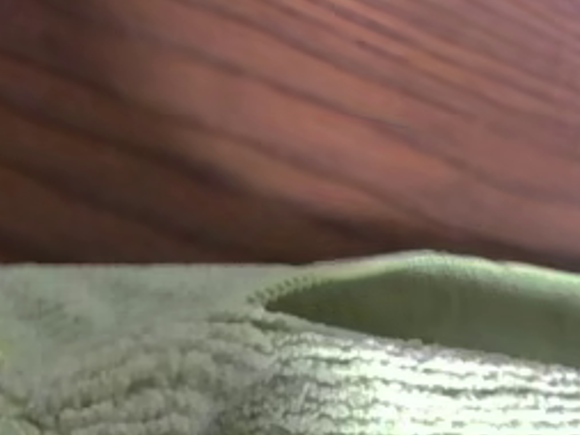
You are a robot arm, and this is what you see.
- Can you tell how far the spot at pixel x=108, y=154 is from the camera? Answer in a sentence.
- The spot at pixel x=108, y=154 is at a depth of 14.9 cm.
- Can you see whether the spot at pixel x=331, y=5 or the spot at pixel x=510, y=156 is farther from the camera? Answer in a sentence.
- Of the two, the spot at pixel x=331, y=5 and the spot at pixel x=510, y=156, the farther is the spot at pixel x=510, y=156.
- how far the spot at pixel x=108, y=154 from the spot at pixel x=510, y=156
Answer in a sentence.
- The spot at pixel x=510, y=156 lies at a distance from the spot at pixel x=108, y=154 of about 13.8 cm.
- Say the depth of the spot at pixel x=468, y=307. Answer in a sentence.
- The spot at pixel x=468, y=307 sits 20.7 cm from the camera.
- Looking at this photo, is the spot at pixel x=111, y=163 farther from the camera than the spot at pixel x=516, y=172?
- Nope
